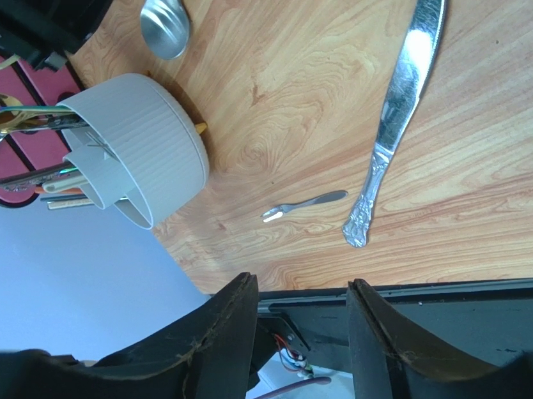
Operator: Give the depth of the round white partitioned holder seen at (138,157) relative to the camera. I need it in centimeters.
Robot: 36.9 centimeters
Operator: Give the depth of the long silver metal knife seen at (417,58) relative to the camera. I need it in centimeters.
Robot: 21.8 centimeters
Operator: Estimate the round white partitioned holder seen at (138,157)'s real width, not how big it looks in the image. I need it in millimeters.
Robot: 111 millimeters
